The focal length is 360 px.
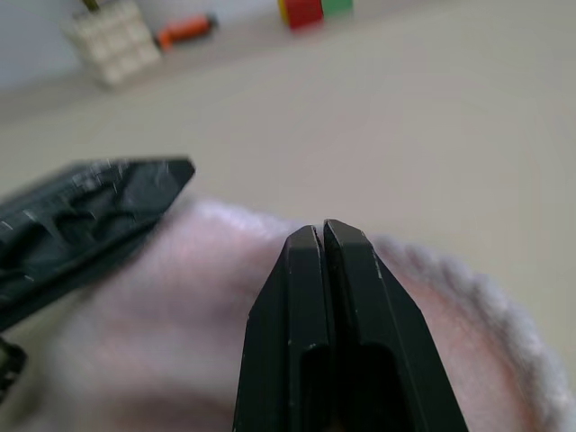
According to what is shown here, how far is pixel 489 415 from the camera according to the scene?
0.236 ft

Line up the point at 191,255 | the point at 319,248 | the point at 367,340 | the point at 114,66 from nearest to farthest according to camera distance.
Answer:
1. the point at 367,340
2. the point at 319,248
3. the point at 191,255
4. the point at 114,66

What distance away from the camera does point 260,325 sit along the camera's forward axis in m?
0.064

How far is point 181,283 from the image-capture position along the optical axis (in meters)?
0.119

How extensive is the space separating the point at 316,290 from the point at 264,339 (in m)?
0.014

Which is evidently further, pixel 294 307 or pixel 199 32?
pixel 199 32

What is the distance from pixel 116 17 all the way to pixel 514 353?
20.57 inches

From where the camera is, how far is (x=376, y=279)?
68 mm

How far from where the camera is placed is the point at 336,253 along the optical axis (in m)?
0.078

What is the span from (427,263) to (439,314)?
1.5 centimetres

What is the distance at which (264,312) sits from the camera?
0.066 meters

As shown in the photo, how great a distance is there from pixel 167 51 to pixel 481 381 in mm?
577

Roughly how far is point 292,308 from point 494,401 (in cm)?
4.8

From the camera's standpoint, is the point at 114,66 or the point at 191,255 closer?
the point at 191,255

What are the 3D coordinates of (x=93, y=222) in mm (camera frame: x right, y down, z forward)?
(-60, 3, 111)

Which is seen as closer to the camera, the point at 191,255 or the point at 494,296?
the point at 494,296

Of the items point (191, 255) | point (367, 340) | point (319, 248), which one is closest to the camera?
point (367, 340)

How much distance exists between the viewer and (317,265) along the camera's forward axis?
0.242ft

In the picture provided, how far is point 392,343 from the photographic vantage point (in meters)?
0.059

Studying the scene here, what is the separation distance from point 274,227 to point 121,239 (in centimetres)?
5.0

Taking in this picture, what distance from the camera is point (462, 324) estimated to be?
0.083 m

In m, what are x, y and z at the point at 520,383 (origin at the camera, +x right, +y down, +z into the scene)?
(0.049, 0.035, 0.073)

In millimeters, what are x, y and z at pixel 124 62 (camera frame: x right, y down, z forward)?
(-208, -199, 462)
